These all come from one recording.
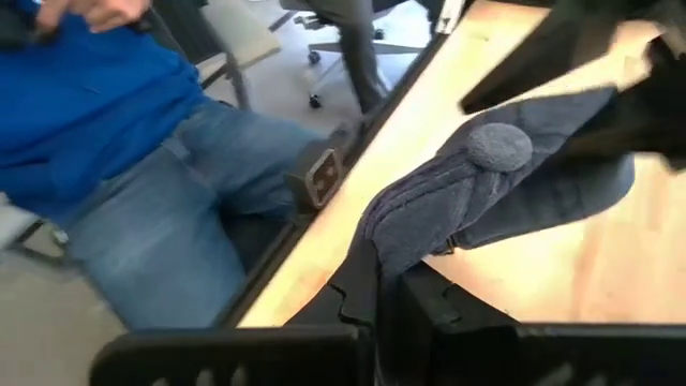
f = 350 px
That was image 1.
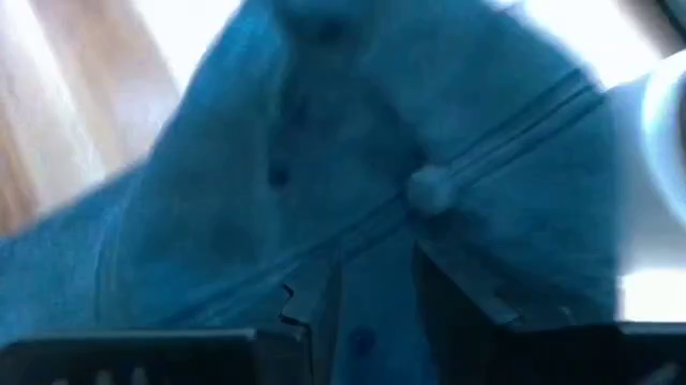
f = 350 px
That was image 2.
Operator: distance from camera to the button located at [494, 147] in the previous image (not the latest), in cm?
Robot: 10.0 centimeters.
